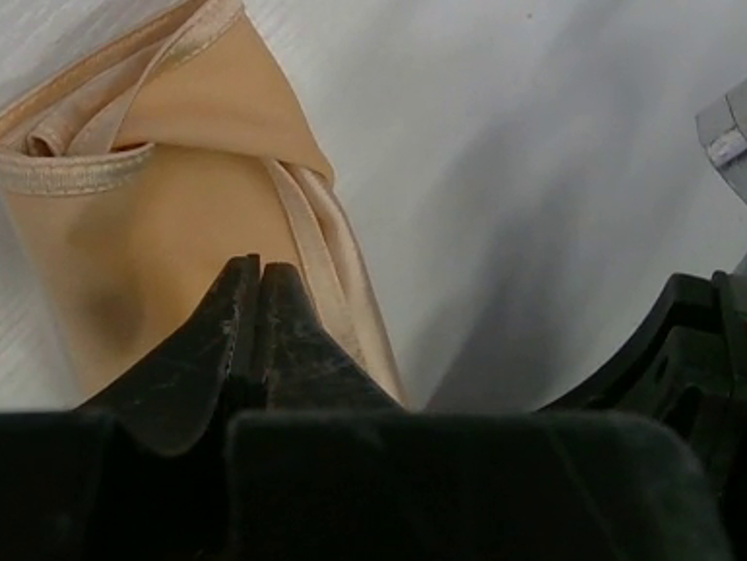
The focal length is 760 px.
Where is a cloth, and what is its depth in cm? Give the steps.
Pixel: (163, 160)
Endpoints: (53, 300), (333, 180)
Size in the image = √((333 − 53)² + (300 − 180)²) = 305 px
True size ≈ 6.8 cm
Distance from the camera = focal length × true size / size in the image = 760 × 6.8 / 305 = 16.9 cm
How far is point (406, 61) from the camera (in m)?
0.227
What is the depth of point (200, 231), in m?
0.165
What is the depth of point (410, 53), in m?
0.228
